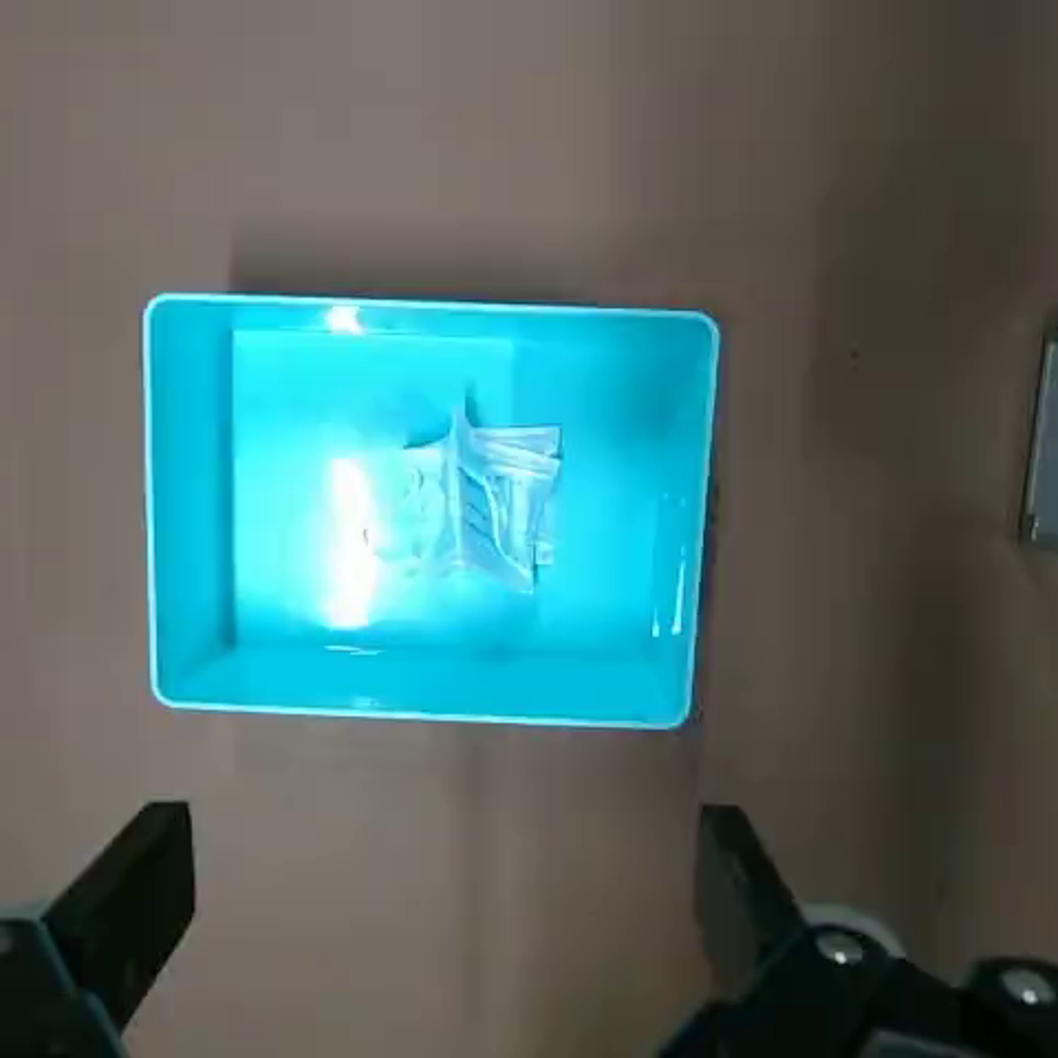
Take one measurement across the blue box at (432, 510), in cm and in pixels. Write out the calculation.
Actual span ≈ 32.4 cm
Edges: (149, 501), (704, 520)
Span in pixels = sqrt((704 - 149)^2 + (520 - 501)^2) = 555 px
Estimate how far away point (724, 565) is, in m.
0.59
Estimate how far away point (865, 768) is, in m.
0.61
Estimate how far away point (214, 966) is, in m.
0.64
